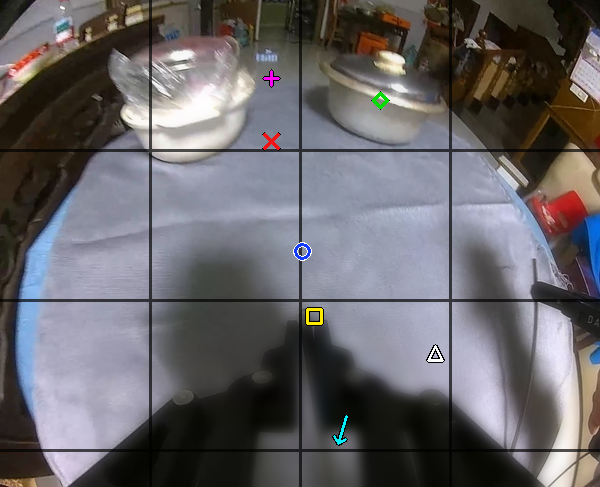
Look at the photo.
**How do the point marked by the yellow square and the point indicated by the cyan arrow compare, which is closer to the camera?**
the point indicated by the cyan arrow

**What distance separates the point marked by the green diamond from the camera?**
30.3 centimetres

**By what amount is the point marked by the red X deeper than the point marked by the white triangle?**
14.3 centimetres

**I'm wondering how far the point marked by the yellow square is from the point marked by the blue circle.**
6.5 centimetres

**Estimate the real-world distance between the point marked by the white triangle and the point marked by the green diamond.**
32.4 centimetres

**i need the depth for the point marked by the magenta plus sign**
197.3 centimetres

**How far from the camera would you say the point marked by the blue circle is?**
24.5 centimetres

